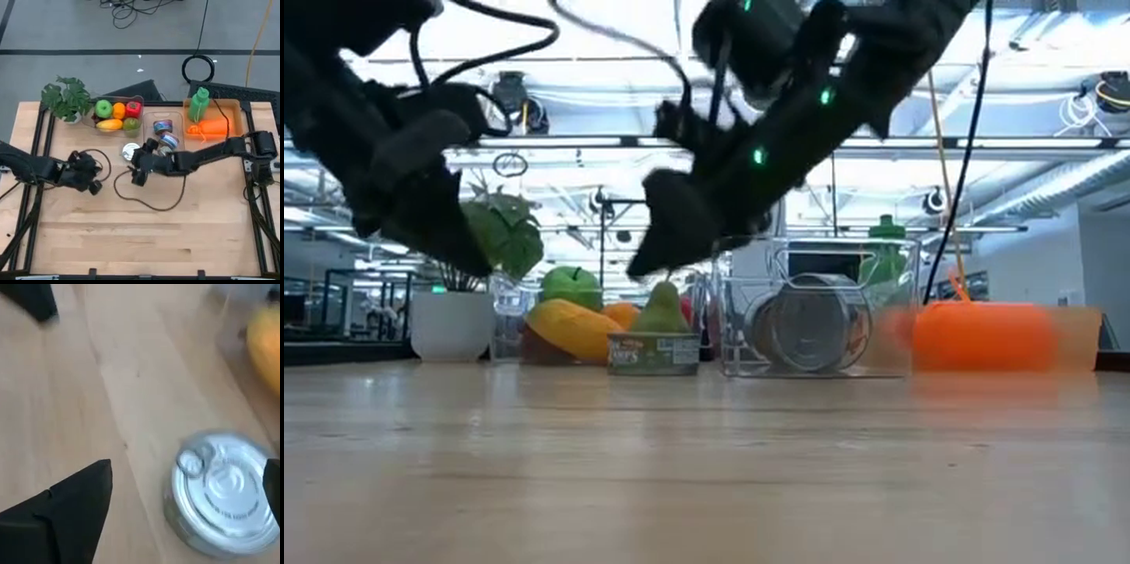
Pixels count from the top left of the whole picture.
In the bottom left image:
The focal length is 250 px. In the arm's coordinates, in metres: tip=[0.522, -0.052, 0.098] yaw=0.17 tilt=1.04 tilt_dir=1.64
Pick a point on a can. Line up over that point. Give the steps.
Can: pixel (228, 493)
Spot straight below the gripper: (153, 529)
Error right in the image ≈ 0.048 m
Error up in the image ≈ 0.018 m
Image right, in the arm's axes = (cos(yaw), sin(yaw)) = (cos(0.17), sin(0.17)) = (0.986, 0.169)
Image up, in the arm's axes = (-sin(yaw), cos(yaw)) = (-0.169, 0.986)
Move = error right * image right + error up * image up = 0.048 * (0.986, 0.169) + 0.018 * (-0.169, 0.986) = (0.044, 0.026) m
Target = tip + move = (0.522, -0.052) + (0.044, 0.026) = (0.566, -0.026) m
Length of the move = sqrt(0.044^2 + 0.026^2) = 0.051 m
Lined up to begin with (within 0.02 m)? 0.051 >= 0.02, so no
